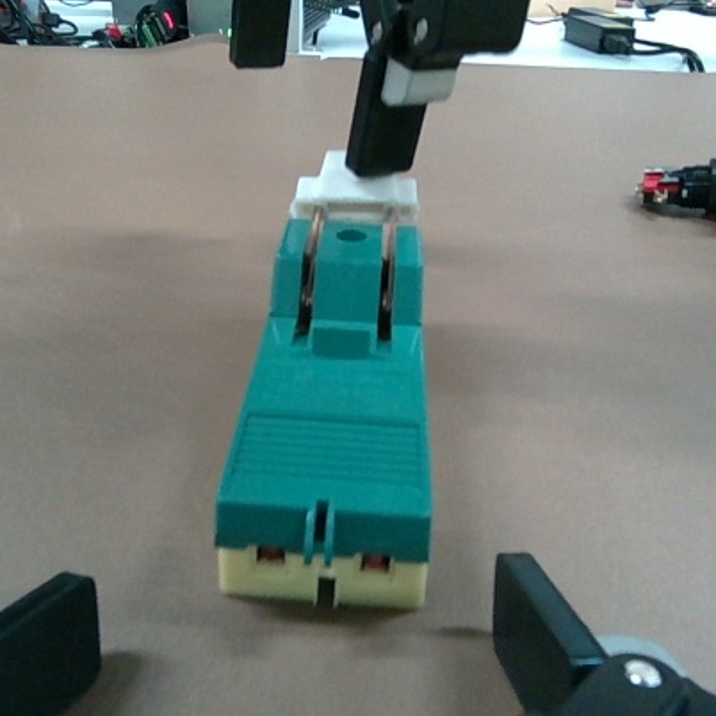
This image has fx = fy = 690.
| forward distance from the gripper tips along the tool axis to the white lever at (357, 191) | 6.5cm |
| range to the dark green rectangular load switch at (332, 428) from gripper tips | 4.3cm |
| shift to point the fingers at the white lever at (357, 191) | 1.6cm to the right, 10.0cm up |
